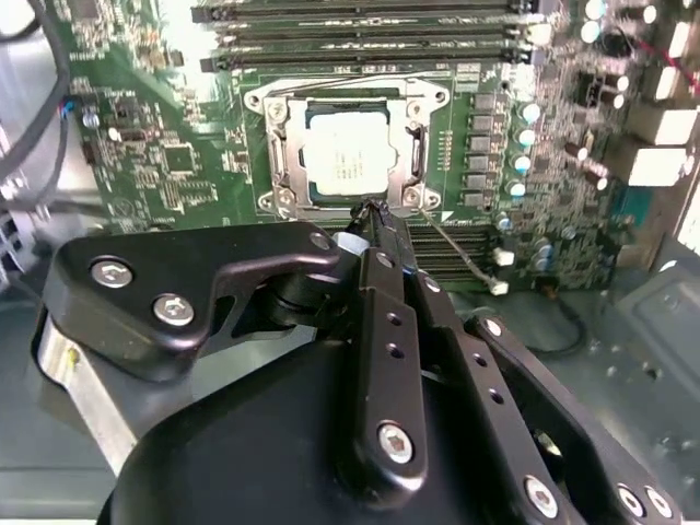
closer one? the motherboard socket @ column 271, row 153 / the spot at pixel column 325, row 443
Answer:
The spot at pixel column 325, row 443.
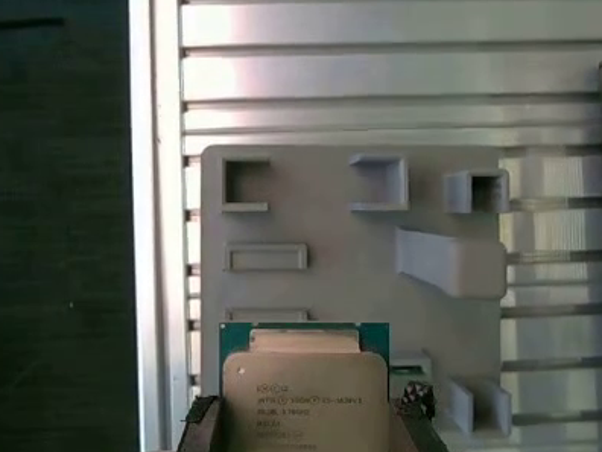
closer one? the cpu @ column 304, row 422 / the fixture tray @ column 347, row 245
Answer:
The cpu.
